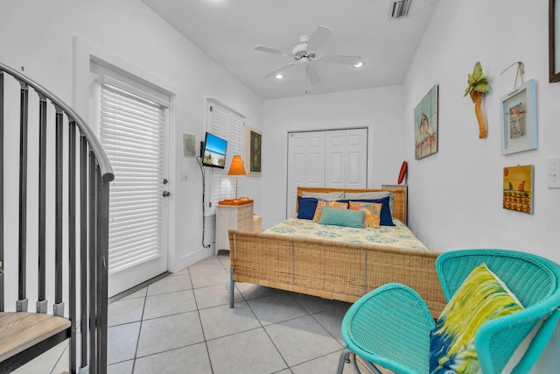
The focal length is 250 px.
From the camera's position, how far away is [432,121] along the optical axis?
2443 millimetres

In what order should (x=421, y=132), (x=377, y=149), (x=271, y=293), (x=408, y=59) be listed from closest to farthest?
1. (x=271, y=293)
2. (x=421, y=132)
3. (x=408, y=59)
4. (x=377, y=149)

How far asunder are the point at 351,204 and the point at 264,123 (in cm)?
287

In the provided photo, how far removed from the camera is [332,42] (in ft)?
9.97

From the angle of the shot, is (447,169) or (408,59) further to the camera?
(408,59)

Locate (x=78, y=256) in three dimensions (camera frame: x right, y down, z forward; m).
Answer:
(-1.60, 0.55, 1.96)

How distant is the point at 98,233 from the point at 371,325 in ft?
4.01

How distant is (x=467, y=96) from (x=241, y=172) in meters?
2.75

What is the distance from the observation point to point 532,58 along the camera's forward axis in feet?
3.44

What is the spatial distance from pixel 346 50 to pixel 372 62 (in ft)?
1.80

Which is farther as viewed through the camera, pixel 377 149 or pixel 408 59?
pixel 377 149

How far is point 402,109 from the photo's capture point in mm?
4324

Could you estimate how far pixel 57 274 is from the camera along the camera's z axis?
111cm

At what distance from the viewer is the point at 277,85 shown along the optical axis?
14.5ft

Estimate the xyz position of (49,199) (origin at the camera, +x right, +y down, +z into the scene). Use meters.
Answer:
(-1.61, 0.09, 1.73)

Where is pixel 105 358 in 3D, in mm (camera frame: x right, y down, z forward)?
(-732, 719, 1039)

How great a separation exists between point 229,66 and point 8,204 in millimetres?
3046

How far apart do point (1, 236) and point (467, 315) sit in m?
1.92

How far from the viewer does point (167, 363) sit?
4.89 feet

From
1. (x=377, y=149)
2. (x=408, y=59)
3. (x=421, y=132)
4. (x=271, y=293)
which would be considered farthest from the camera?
(x=377, y=149)

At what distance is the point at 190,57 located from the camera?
3.06 meters

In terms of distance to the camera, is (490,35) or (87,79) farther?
(87,79)

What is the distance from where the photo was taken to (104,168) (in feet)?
3.39
